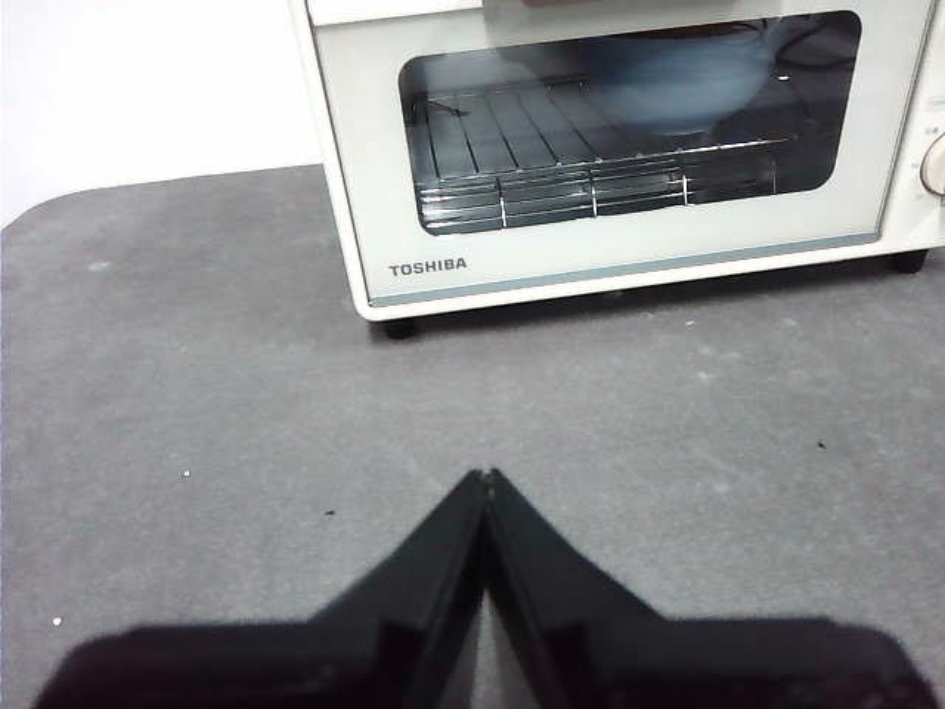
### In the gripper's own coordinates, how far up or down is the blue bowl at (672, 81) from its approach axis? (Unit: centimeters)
up: 8.1

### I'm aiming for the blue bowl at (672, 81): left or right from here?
right

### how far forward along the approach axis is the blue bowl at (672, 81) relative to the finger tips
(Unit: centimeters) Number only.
24.5

